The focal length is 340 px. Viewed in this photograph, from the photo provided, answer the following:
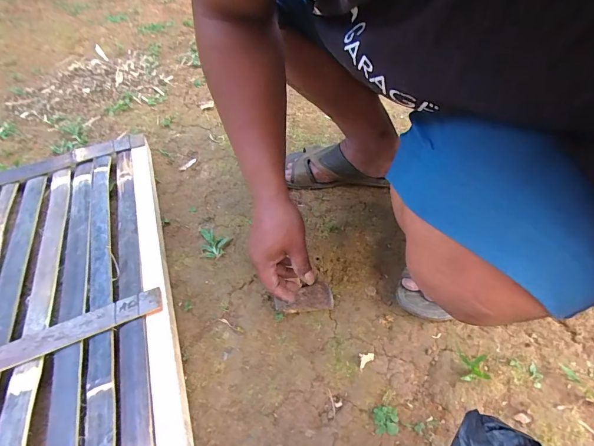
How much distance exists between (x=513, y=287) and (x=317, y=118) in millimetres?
735

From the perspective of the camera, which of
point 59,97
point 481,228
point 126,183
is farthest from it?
point 59,97

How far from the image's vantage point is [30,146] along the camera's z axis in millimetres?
822

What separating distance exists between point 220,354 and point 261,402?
0.087 meters

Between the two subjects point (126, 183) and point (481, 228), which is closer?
point (481, 228)

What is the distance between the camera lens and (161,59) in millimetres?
1099

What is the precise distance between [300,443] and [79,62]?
3.959ft

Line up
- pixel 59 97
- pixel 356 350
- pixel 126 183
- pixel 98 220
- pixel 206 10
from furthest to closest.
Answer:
pixel 59 97 → pixel 126 183 → pixel 98 220 → pixel 356 350 → pixel 206 10

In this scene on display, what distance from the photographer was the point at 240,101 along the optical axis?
397mm

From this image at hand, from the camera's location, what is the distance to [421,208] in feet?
0.694

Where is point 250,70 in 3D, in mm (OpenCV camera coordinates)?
(-54, -174, 391)

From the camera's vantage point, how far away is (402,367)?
0.466m

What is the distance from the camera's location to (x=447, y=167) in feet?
0.671

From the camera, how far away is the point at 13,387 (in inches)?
16.65

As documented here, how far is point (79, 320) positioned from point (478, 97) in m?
0.528

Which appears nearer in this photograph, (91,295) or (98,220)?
(91,295)

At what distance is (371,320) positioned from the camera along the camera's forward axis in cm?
50.9

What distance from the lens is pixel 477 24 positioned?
0.157m

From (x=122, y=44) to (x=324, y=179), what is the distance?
0.952 m

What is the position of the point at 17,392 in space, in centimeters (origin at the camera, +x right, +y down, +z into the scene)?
(-34.3, 20.8, 42.0)

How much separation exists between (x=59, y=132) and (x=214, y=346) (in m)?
0.730

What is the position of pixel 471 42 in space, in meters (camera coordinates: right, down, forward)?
(0.084, -0.087, 0.164)

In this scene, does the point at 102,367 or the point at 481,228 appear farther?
the point at 102,367
